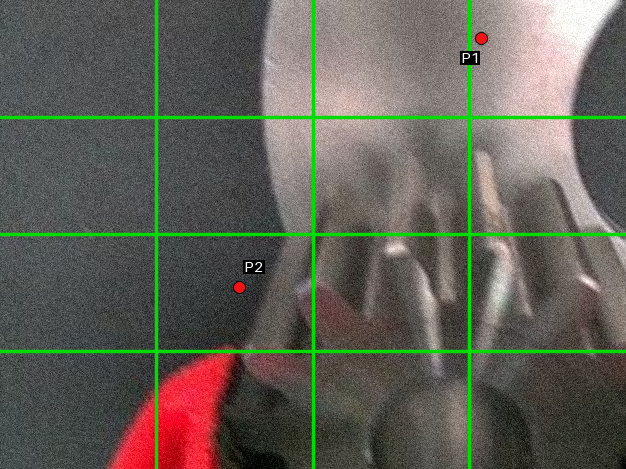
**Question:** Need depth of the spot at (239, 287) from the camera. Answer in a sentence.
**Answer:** The spot at (239, 287) sits about 143mm away.

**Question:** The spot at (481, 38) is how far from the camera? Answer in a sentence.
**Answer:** I'd estimate 114mm.

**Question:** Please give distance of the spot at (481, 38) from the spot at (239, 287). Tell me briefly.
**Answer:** About 56mm.

